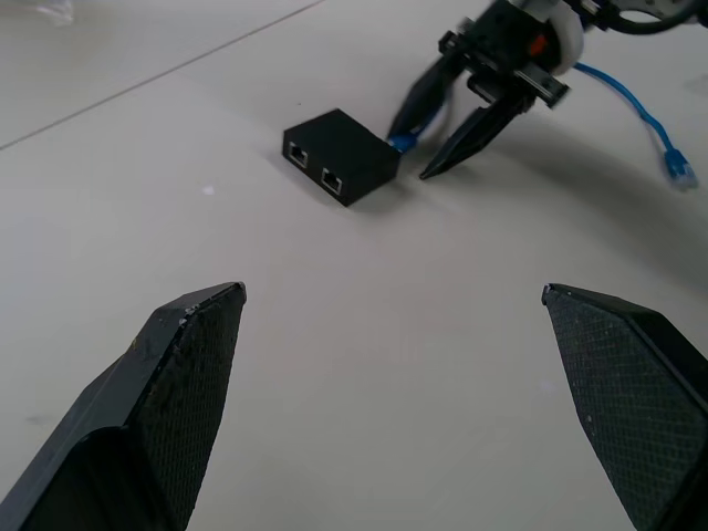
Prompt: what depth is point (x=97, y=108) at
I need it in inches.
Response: 9.5 in

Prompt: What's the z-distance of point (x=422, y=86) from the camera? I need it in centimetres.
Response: 26.6 cm

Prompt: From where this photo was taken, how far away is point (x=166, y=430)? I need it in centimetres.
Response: 6.4 cm

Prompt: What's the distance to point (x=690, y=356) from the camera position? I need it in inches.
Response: 2.6 in

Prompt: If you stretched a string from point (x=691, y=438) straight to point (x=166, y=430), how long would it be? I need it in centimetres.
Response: 7.4 cm

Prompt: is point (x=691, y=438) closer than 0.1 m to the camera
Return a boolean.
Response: true

